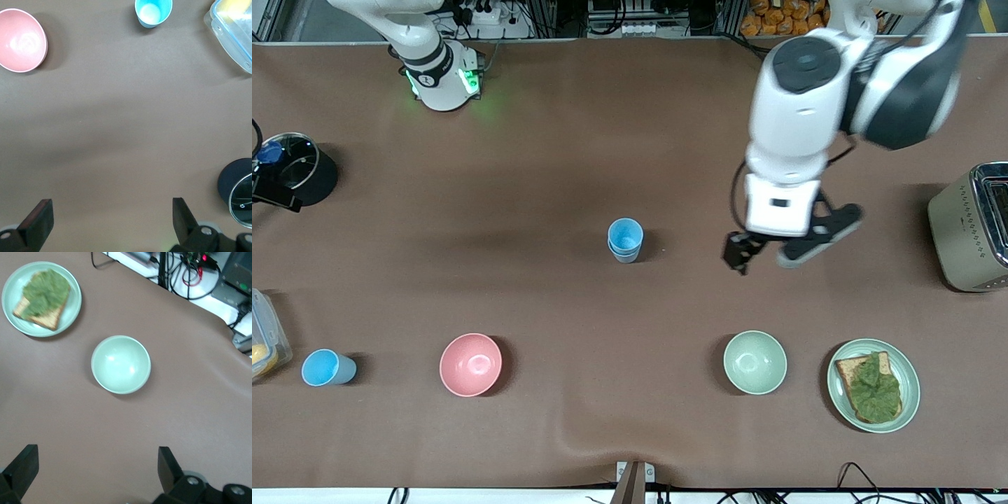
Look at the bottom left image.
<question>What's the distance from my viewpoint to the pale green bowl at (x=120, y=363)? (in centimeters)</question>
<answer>51.5 centimeters</answer>
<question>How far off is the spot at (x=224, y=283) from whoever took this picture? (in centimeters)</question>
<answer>51.1 centimeters</answer>
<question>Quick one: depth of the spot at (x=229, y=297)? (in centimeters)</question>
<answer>54.0 centimeters</answer>
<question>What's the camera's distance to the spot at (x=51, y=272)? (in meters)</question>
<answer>0.503 meters</answer>
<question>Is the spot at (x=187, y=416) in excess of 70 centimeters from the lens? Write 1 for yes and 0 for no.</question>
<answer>0</answer>
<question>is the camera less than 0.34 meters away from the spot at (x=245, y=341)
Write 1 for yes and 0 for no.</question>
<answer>0</answer>
